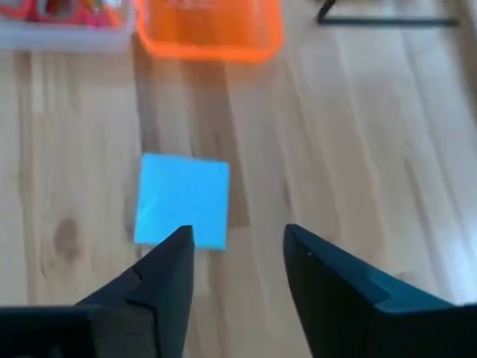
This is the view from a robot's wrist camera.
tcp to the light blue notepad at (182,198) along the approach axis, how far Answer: 16.0 cm
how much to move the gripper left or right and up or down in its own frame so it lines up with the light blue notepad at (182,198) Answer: 3.6 cm left; 5.5 cm down
